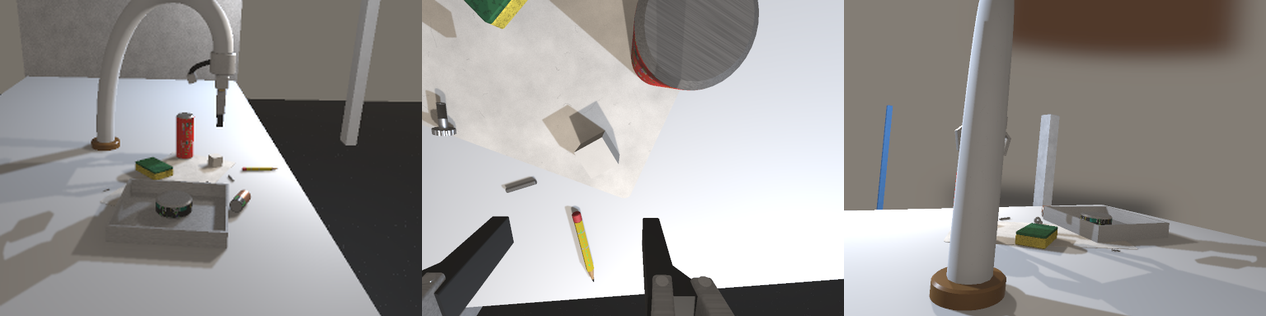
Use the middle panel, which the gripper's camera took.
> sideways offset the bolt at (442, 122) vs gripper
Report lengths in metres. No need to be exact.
0.16 m to the left
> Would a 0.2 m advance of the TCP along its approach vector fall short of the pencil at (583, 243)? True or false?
false
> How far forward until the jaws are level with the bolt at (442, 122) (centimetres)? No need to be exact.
12 cm
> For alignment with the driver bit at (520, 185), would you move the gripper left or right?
left
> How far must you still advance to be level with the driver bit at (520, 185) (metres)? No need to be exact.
0.13 m
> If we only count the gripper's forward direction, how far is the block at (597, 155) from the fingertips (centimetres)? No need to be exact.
10 cm
